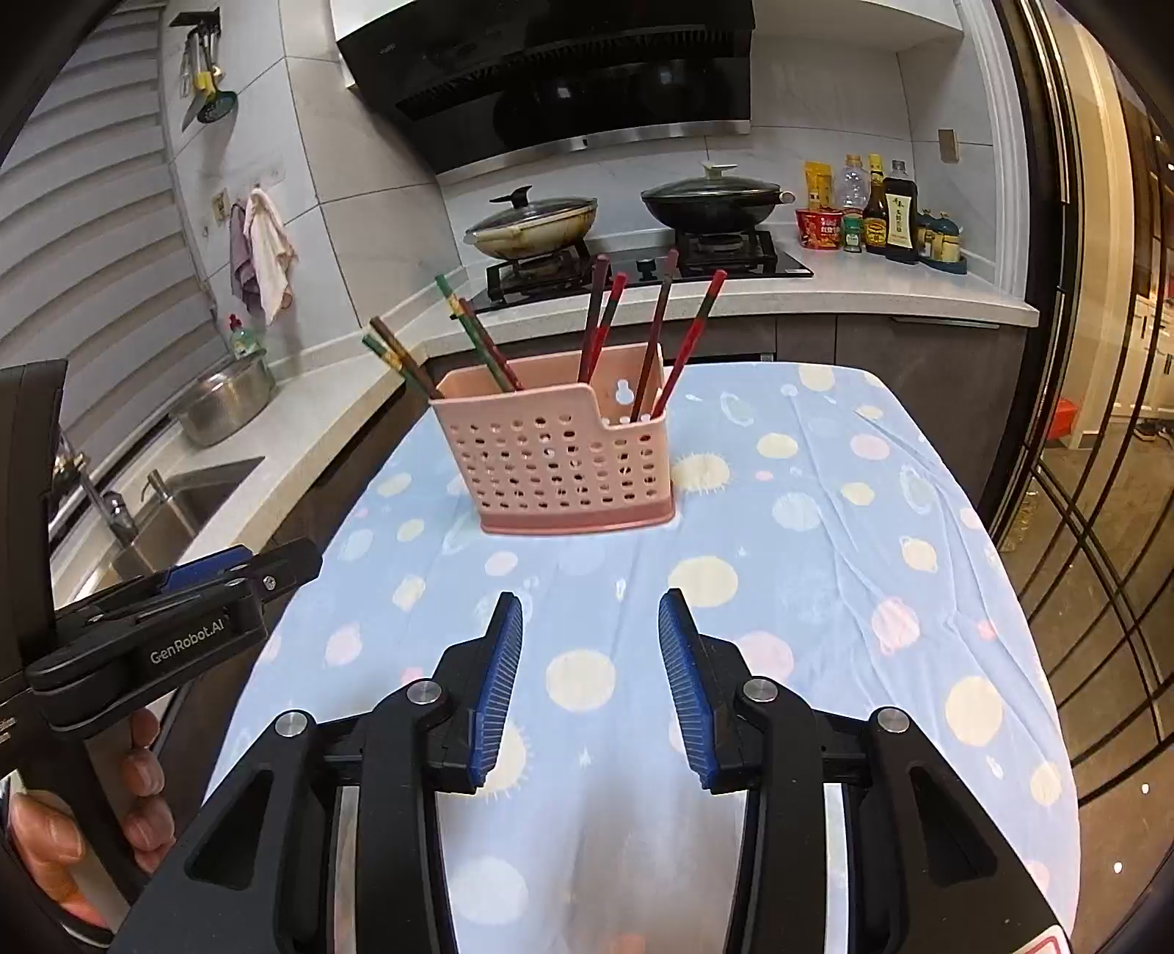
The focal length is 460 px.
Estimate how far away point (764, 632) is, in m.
0.293
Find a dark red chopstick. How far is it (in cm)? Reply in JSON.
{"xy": [621, 279], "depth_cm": 29.4}
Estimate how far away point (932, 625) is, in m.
0.256
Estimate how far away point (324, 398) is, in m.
0.701
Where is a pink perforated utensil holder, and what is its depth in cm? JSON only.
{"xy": [548, 459], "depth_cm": 36.3}
